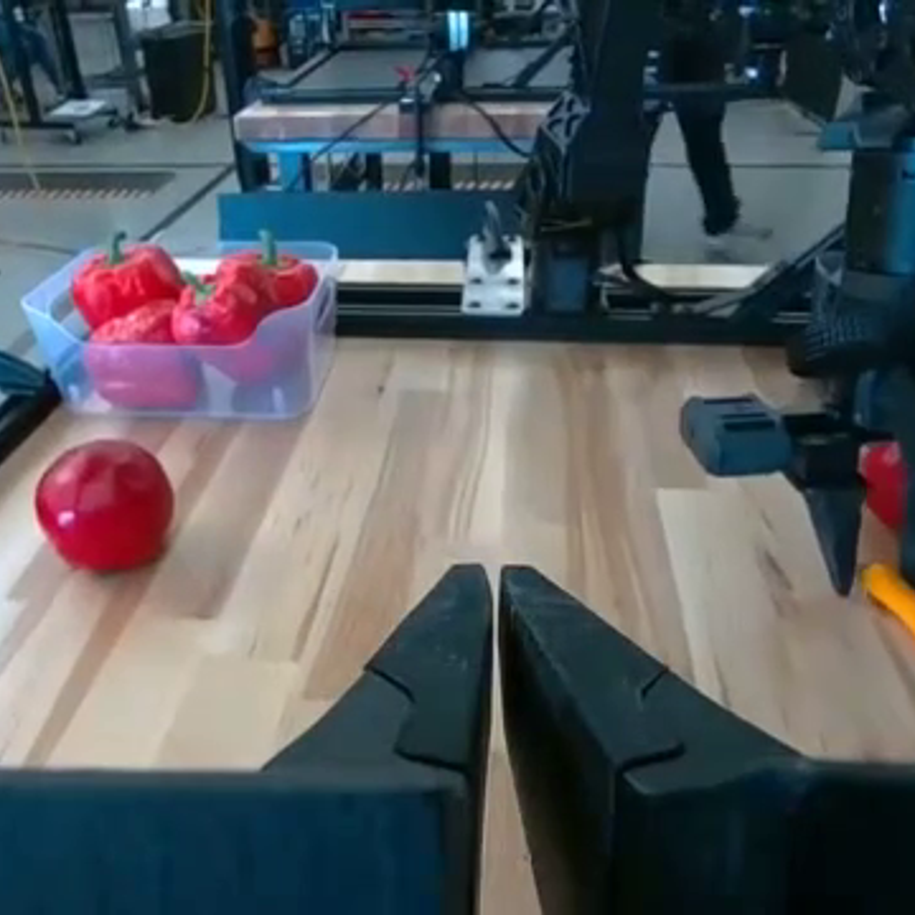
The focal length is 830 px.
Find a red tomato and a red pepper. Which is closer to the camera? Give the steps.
Red tomato: pixel (105, 499), depth: about 40.3 cm
Red pepper: pixel (128, 278), depth: about 57.5 cm
Depths: 40.3 < 57.5
Answer: red tomato
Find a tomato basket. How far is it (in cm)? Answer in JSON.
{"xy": [252, 379], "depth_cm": 53.9}
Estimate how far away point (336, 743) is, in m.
0.06
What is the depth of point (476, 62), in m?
1.70
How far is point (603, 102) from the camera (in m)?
0.54
